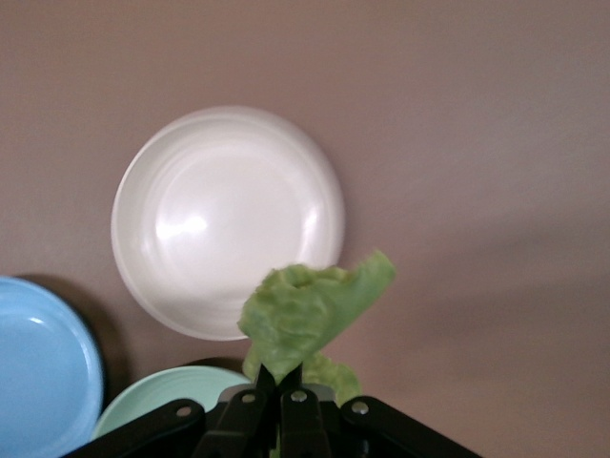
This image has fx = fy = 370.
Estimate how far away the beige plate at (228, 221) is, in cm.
33.2
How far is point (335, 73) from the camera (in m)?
0.339
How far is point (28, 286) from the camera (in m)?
0.327
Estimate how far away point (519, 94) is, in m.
0.332
